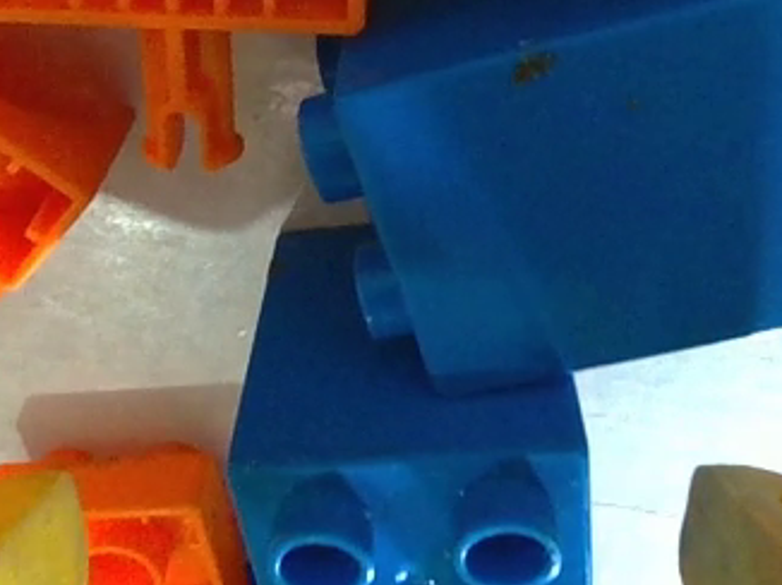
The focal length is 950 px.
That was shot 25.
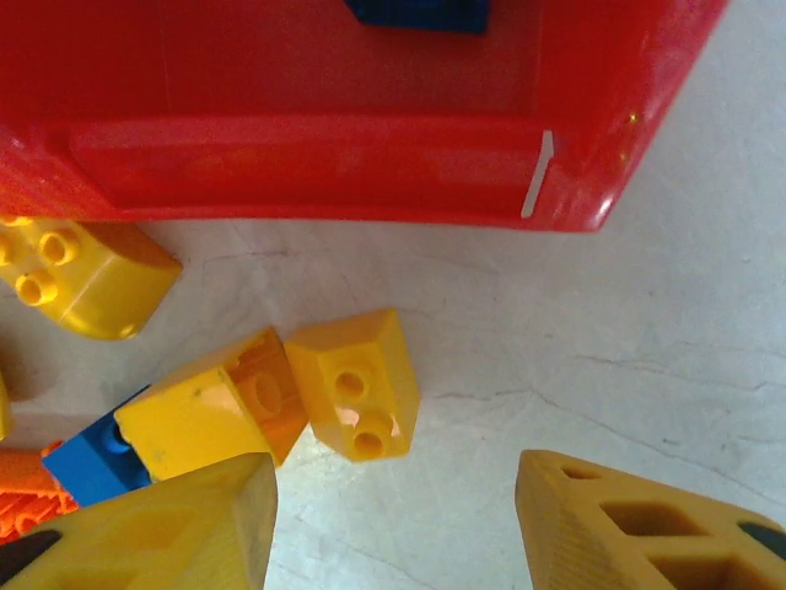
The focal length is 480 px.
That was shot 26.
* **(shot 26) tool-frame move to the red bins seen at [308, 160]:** Left by 1.7 centimetres, up by 5.5 centimetres, forward by 2.6 centimetres
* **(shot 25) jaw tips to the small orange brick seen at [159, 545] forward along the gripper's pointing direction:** 2.5 centimetres
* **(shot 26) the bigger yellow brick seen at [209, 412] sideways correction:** Left by 4.8 centimetres
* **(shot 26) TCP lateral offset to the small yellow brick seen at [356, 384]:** Left by 0.9 centimetres
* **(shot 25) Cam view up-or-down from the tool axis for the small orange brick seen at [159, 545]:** Down
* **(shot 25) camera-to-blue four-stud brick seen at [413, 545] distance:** 8.5 centimetres
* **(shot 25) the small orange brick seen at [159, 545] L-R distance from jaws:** Left by 3.0 centimetres
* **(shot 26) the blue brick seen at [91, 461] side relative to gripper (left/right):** Left
